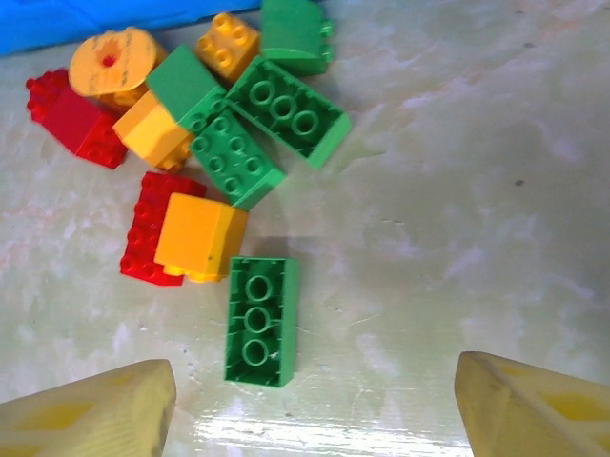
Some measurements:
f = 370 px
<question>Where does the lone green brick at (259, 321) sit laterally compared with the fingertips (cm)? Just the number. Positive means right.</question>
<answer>-2.7</answer>
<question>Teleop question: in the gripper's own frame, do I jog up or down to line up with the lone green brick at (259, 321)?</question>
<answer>down</answer>
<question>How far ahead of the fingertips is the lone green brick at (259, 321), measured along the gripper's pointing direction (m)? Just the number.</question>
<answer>0.085</answer>
